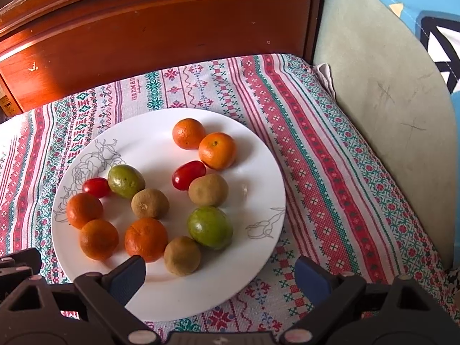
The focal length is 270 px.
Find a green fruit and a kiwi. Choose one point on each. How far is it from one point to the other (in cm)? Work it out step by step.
Green fruit: at (210, 228), depth ≈ 17.8 cm
Kiwi: at (208, 190), depth ≈ 19.5 cm
Gap in the image plane ≈ 2.6 cm
Depth gap = 19.5 - 17.8 = 1.7 cm
Distance = sqrt(gap in the image plane^2 + depth gap^2) = sqrt(2.6^2 + 1.7^2) = 3.1 cm
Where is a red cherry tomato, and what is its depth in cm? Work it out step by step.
Position in the image: (194, 169)
Edge pixels: (174, 186), (202, 162)
Apparent span = sqrt((202 - 174)^2 + (186 - 162)^2) = 37 px
Actual span ≈ 3.0 cm
Distance from the camera = focal length * actual span / apparent span = 270 * 3.0 / 37 = 21.9 cm
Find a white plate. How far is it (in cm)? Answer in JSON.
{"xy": [141, 141], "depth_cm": 25.4}
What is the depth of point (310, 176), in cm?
22.7
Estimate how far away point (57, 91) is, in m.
0.298
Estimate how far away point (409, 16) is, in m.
0.137
